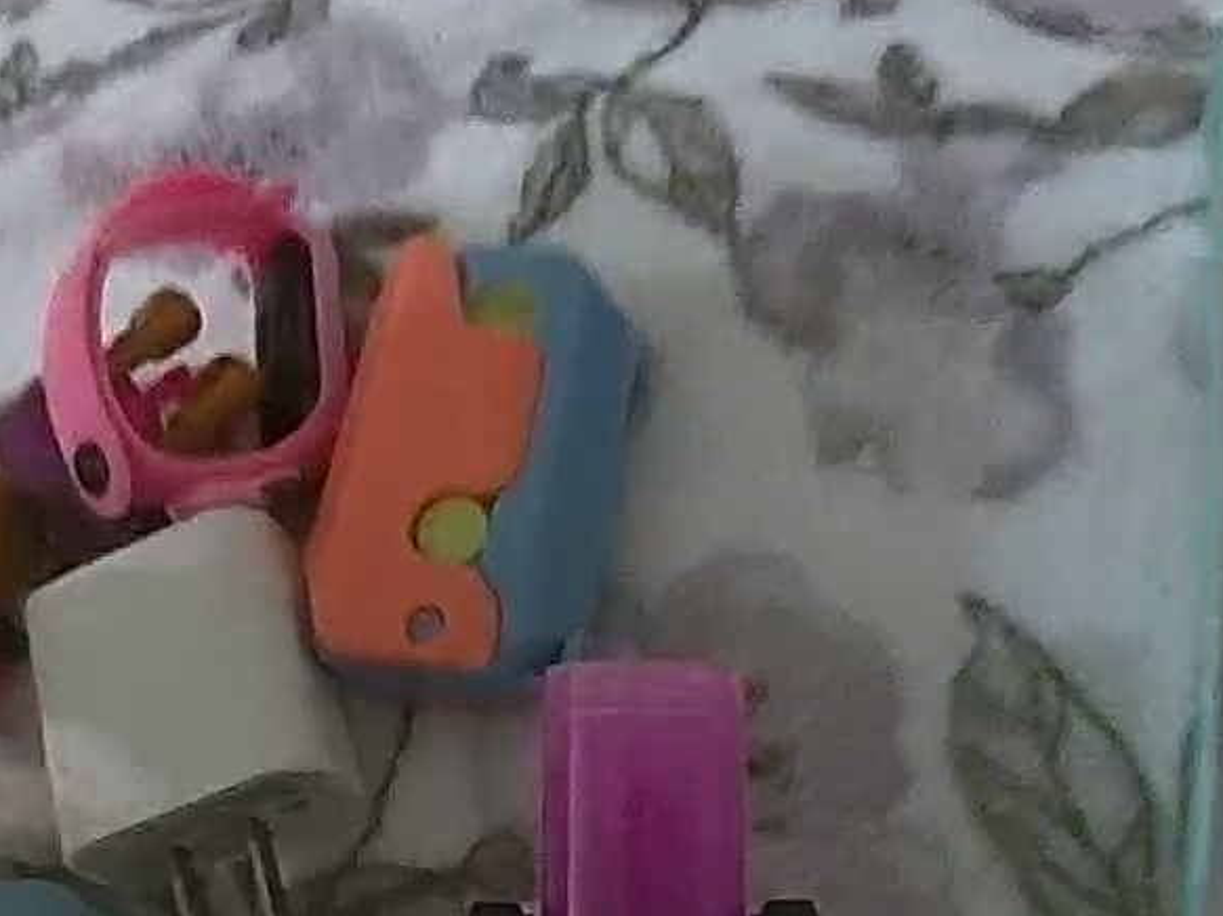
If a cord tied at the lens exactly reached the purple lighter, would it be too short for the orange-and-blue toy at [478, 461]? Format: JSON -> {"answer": "yes"}
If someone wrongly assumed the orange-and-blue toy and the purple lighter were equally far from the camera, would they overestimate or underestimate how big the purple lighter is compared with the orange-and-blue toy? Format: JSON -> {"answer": "overestimate"}
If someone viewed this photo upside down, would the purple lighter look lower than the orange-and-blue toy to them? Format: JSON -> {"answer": "no"}
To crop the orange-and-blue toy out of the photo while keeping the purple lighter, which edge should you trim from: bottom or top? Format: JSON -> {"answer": "top"}
